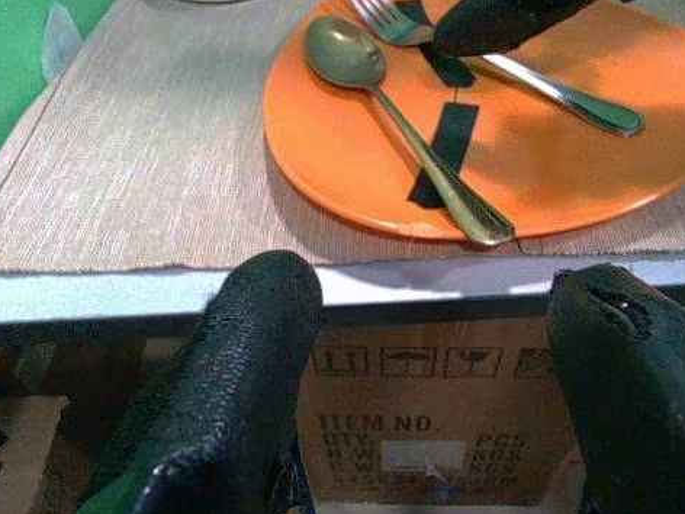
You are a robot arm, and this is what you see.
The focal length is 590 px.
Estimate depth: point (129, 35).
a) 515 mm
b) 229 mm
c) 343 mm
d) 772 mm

c

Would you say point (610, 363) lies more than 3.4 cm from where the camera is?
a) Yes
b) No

a

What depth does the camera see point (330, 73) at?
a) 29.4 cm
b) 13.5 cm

a

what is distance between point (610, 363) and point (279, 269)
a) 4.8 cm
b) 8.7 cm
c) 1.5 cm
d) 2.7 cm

a

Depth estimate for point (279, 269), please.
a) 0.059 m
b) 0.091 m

b

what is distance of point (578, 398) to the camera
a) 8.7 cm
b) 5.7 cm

a

